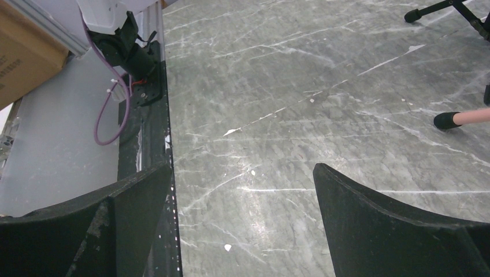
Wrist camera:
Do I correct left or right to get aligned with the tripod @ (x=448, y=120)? right
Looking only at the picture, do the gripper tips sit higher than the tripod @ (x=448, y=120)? no
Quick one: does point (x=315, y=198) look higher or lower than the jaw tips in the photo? lower
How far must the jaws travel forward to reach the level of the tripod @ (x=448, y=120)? 11.4 centimeters
